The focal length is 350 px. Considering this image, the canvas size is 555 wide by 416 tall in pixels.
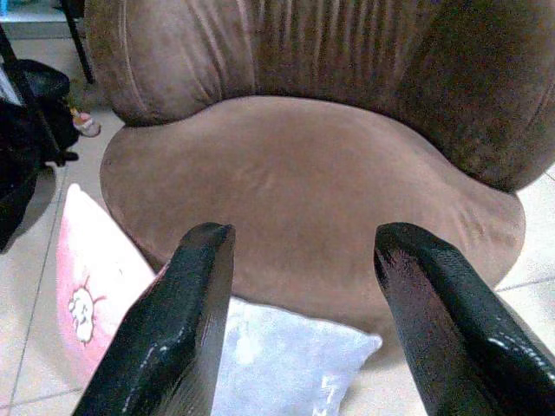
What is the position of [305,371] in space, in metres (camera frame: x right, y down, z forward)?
(0.035, 0.202, 0.430)

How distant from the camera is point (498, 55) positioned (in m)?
0.59

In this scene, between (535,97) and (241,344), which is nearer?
(241,344)

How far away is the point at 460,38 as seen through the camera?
63.9 cm

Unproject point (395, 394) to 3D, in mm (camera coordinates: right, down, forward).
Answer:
(246, 390, 726)

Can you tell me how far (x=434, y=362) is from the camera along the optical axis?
6.9 centimetres

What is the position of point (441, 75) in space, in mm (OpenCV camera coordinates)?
(317, -249, 675)

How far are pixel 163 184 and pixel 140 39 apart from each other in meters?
0.26

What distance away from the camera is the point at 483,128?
617 mm

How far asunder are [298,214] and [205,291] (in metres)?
0.46

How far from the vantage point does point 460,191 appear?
613mm

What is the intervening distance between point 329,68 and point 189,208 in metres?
0.46

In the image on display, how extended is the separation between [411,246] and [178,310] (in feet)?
0.17

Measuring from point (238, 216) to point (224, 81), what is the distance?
0.38 m

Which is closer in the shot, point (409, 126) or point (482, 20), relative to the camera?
point (482, 20)

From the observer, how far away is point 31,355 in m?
0.75

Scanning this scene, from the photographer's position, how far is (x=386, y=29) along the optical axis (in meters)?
0.72

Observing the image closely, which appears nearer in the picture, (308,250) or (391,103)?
(308,250)

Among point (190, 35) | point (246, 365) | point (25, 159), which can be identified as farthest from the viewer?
point (25, 159)

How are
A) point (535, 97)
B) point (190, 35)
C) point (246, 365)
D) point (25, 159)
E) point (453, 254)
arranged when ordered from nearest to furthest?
point (453, 254) < point (246, 365) < point (535, 97) < point (190, 35) < point (25, 159)

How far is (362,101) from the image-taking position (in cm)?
80.4

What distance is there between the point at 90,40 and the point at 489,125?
0.70 m

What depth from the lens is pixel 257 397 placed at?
437 millimetres
